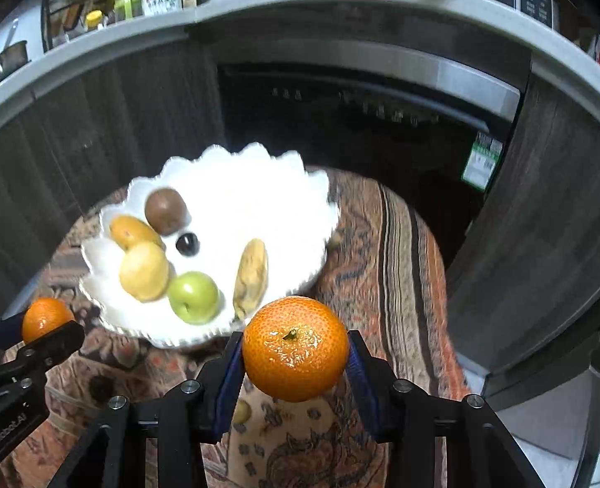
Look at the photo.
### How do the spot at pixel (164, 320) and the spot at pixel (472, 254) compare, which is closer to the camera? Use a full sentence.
Weighing the spot at pixel (164, 320) against the spot at pixel (472, 254) for camera distance, the nearer is the spot at pixel (164, 320).

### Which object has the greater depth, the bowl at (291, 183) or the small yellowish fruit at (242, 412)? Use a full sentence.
Depth comparison of the bowl at (291, 183) and the small yellowish fruit at (242, 412): the farther is the bowl.

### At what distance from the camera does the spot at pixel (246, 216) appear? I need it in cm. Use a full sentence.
Along the camera's viewing axis, the spot at pixel (246, 216) is 31.9 cm out.

